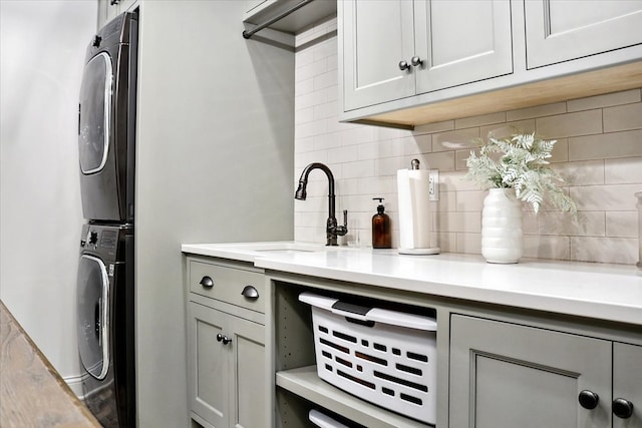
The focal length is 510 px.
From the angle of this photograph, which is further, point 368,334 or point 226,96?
point 226,96

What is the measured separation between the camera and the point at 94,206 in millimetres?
2582

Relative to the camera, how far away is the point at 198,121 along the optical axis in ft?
8.25

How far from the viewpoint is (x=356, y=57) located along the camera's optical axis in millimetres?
1900

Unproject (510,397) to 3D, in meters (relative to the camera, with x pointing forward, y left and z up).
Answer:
(1.07, -0.40, -0.39)

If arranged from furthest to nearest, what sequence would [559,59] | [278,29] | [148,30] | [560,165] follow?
[278,29]
[148,30]
[560,165]
[559,59]

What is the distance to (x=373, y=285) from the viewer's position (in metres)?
1.37

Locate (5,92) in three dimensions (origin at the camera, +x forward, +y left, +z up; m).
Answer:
(2.84, 1.76, 0.68)

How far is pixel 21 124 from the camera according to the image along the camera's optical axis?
9.45 feet

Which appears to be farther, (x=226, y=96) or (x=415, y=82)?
(x=226, y=96)

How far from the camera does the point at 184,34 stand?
2.47m

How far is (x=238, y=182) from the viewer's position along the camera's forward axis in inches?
105

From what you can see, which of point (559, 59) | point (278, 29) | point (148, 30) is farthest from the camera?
point (278, 29)

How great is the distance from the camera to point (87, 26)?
310cm

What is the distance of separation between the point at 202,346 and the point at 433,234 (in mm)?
1167

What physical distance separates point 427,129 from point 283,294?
2.92 feet

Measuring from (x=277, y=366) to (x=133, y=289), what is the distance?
3.00ft

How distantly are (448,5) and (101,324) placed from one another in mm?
2066

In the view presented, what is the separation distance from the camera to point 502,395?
1.09 meters

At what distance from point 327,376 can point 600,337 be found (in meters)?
0.93

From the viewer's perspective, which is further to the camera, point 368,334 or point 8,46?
point 8,46

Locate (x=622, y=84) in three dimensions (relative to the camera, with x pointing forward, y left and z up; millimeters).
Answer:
(1424, -844, 362)

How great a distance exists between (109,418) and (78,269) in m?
0.85
